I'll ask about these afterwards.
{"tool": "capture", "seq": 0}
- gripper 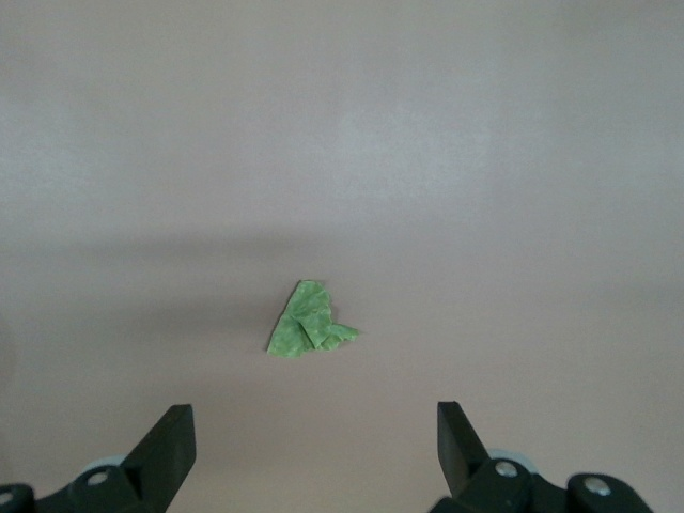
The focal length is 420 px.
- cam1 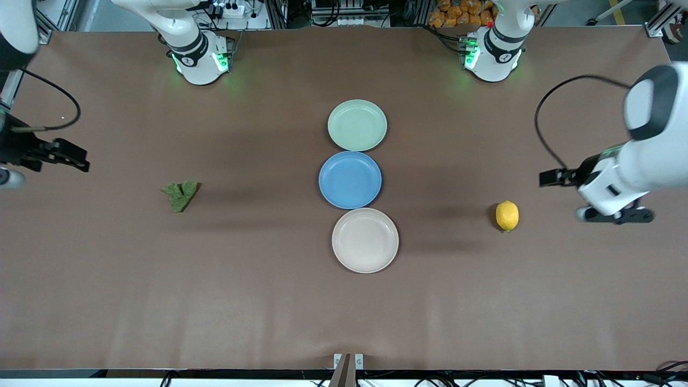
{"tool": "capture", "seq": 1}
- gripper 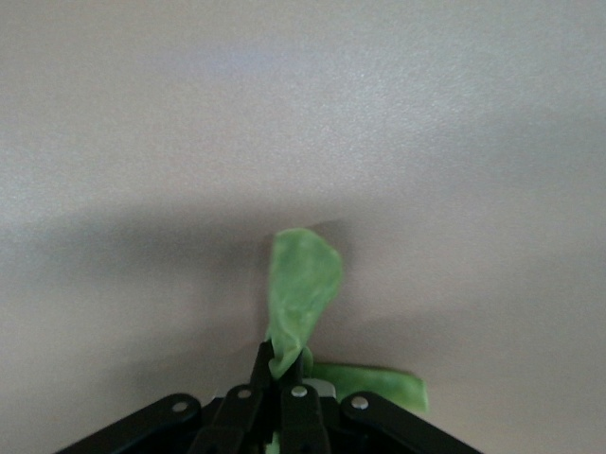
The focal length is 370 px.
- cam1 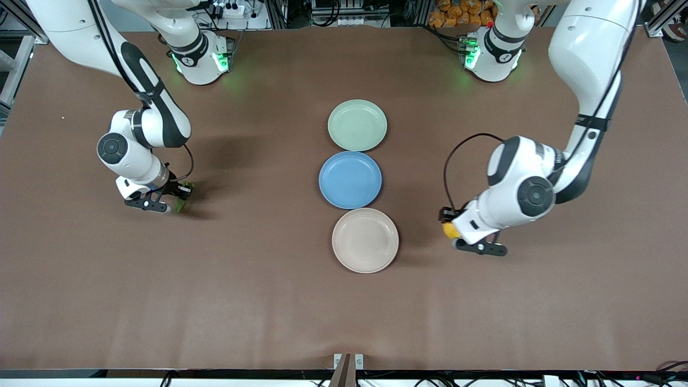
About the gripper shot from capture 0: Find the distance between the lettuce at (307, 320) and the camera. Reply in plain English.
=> The lettuce at (307, 320) sits about 560 mm away.
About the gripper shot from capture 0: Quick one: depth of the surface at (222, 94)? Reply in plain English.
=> Estimated at 511 mm.
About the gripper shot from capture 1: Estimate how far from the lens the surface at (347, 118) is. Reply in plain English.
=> The camera is 140 mm from the surface at (347, 118).
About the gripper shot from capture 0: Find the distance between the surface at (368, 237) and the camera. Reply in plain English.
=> 548 mm, roughly.
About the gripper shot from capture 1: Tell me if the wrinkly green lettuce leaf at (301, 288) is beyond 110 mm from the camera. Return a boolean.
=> True
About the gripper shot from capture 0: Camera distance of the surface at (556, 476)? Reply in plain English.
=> 619 mm from the camera.
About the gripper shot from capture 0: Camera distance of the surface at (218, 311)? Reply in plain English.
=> That's 560 mm.
